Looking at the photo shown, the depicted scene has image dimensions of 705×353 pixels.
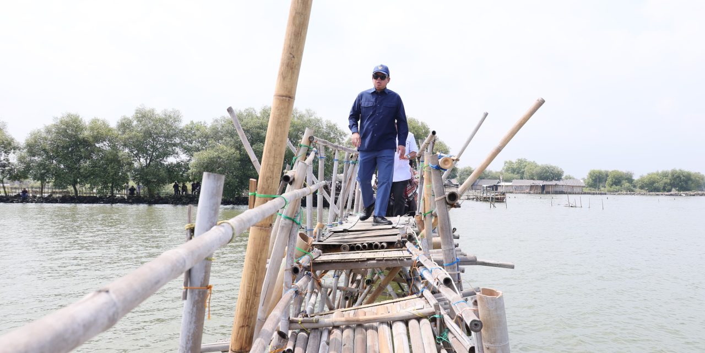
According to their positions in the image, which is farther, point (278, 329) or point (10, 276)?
point (10, 276)

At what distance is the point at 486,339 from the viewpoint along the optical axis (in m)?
1.85

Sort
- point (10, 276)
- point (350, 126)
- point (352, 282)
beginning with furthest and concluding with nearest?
1. point (10, 276)
2. point (352, 282)
3. point (350, 126)

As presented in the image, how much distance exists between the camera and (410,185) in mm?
8766

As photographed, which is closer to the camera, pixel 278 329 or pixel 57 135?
pixel 278 329

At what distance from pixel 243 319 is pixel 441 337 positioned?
149cm

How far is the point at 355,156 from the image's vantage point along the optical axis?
6863mm

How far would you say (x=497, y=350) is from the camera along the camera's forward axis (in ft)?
6.06

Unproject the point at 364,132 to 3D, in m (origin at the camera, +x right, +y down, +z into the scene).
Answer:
(0.16, -0.58, 5.28)

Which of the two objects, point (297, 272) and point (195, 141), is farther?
point (195, 141)

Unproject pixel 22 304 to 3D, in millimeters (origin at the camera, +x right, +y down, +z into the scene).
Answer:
(-7490, 2905, 9008)

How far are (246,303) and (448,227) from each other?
73.8 inches

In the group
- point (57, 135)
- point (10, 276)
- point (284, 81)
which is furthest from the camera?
point (57, 135)

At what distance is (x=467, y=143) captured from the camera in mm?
6480

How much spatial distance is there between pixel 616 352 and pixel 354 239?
643 cm

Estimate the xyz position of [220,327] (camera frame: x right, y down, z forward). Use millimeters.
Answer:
(-2633, 3006, 7926)

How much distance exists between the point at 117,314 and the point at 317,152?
4.98 m

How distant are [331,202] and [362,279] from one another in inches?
77.6

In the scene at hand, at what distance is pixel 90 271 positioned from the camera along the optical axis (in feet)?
38.5

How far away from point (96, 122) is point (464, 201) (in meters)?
57.8

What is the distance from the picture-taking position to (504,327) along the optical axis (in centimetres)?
182

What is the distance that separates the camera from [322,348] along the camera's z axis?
271 centimetres

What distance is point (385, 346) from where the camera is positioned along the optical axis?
2.69m
